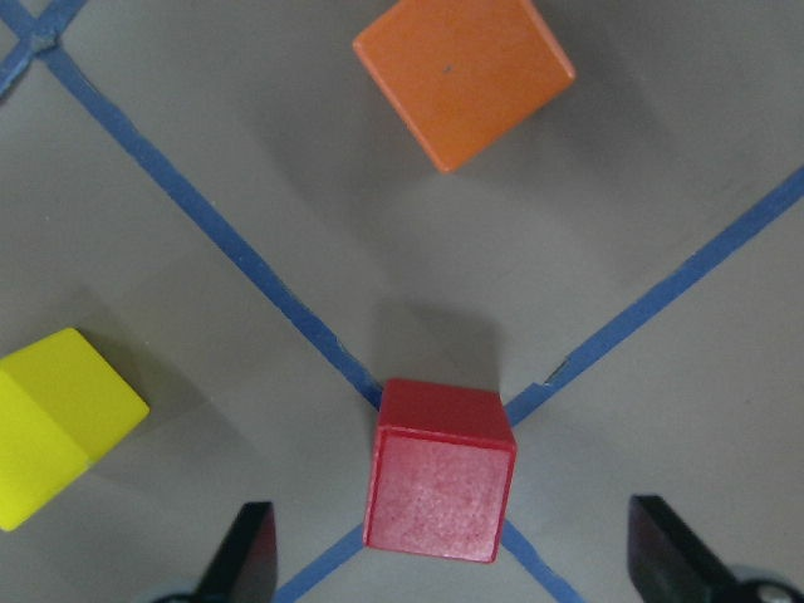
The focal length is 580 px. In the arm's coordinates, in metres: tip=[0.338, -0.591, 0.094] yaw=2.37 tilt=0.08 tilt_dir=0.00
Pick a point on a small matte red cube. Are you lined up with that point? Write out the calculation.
Small matte red cube: pixel (445, 446)
Where the gripper would land: (446, 447)
Offset right in the picture ≈ 0.000 m
Offset up in the picture ≈ 0.000 m
Picture right, in the arm's axes = (cos(yaw), sin(yaw)) = (cos(2.37), sin(2.37)) = (-0.717, 0.697)
Picture up, in the arm's axes = (-sin(yaw), cos(yaw)) = (-0.697, -0.717)
Move = offset right × picture right + offset up × picture up = 0.000 × (-0.717, 0.697) + 0.000 × (-0.697, -0.717) = (0.000, 0.000) m
New position = tip + move = (0.338, -0.591) + (0.000, 0.000) = (0.338, -0.591) m
Length of the move = √(0.000² + 0.000²) = 0.000 m
Lined up (within 0.02 m)? 0.000 < 0.02, so yes
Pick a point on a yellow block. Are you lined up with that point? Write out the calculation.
Yellow block: pixel (68, 407)
Where the gripper would land: (446, 447)
Offset right in the picture ≈ -0.139 m
Offset up in the picture ≈ 0.011 m
Picture right, in the arm's axes = (cos(yaw), sin(yaw)) = (cos(2.37), sin(2.37)) = (-0.717, 0.697)
Picture up, in the arm's axes = (-sin(yaw), cos(yaw)) = (-0.697, -0.717)
Move = offset right × picture right + offset up × picture up = -0.139 × (-0.717, 0.697) + 0.011 × (-0.697, -0.717) = (0.092, -0.105) m
New position = tip + move = (0.338, -0.591) + (0.092, -0.105) = (0.430, -0.696) m
Length of the move = √(0.092² + (-0.105)²) = 0.140 m
Lined up (within 0.02 m)? 0.140 ≥ 0.02, so no
